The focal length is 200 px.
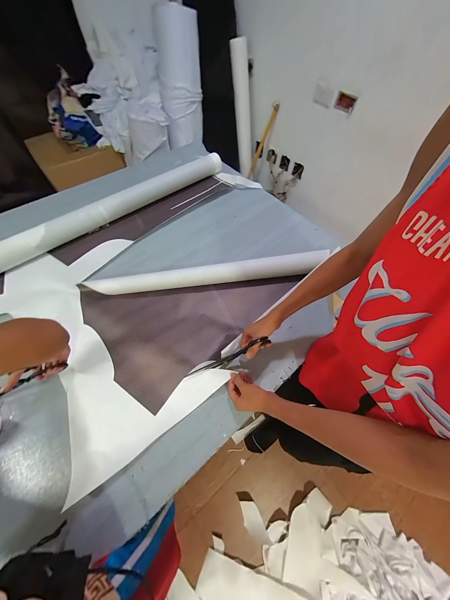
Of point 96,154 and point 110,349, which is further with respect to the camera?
point 96,154

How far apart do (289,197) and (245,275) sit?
1.263 metres

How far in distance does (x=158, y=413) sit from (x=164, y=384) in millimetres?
66

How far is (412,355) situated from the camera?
0.231 metres

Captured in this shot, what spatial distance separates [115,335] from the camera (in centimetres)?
60.1

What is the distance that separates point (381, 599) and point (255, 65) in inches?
108.97

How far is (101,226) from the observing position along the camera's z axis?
2.659 ft

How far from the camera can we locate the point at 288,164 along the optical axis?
1.529m

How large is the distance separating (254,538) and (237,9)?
2674 mm

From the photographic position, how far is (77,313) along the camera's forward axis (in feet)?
2.079

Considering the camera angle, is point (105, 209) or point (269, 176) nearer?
point (105, 209)

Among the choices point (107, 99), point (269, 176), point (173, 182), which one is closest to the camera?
point (173, 182)

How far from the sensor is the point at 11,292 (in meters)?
0.651

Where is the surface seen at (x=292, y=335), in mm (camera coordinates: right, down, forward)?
(220, 115, 646)

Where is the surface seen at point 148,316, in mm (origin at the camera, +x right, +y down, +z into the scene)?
(-239, 52, 621)

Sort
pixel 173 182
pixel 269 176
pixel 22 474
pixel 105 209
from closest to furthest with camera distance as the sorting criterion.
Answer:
pixel 22 474, pixel 105 209, pixel 173 182, pixel 269 176

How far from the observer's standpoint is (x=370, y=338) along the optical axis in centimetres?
28.6

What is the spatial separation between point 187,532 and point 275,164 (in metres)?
2.298

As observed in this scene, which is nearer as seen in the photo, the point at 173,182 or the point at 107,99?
the point at 173,182

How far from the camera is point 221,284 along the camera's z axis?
2.232 feet

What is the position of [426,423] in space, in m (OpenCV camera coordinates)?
(0.266, 0.163, 0.262)

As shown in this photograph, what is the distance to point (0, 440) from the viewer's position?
46.9 centimetres
